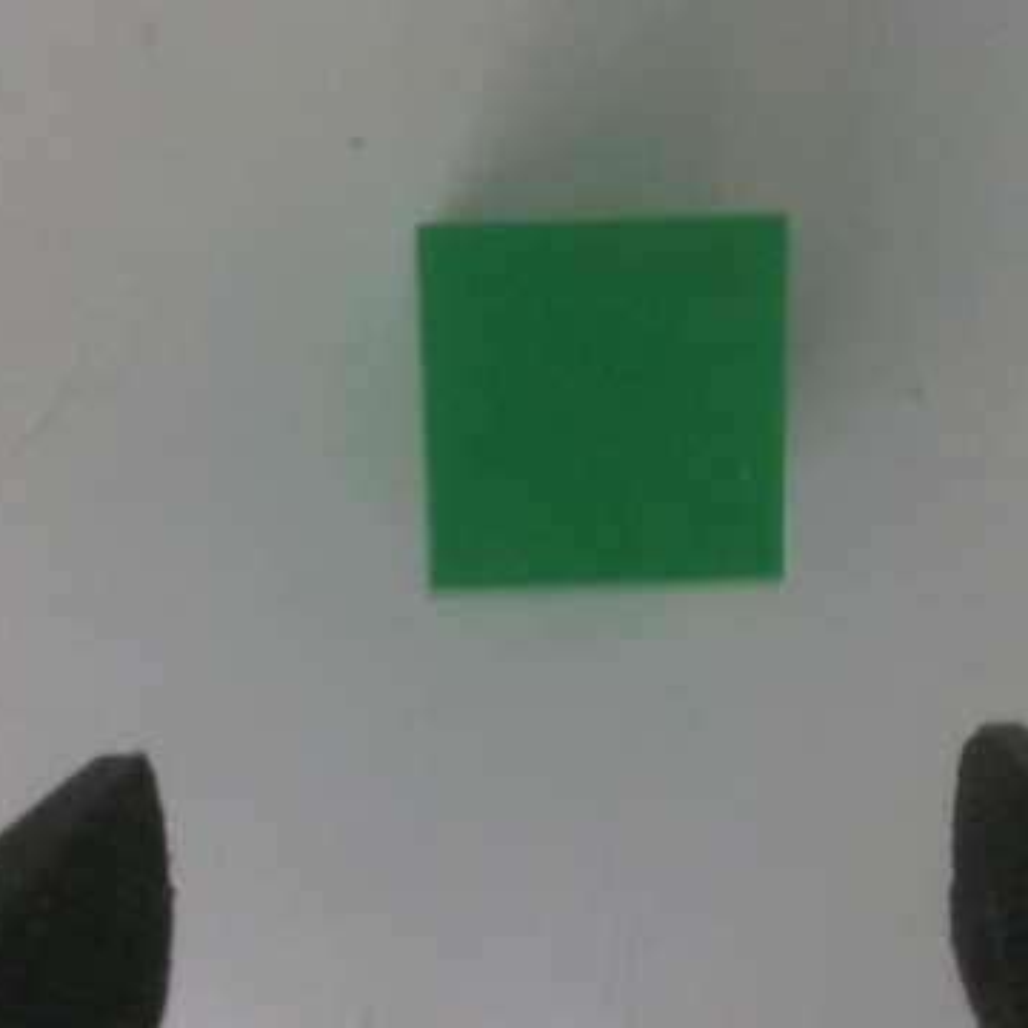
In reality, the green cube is 4.8 cm wide.
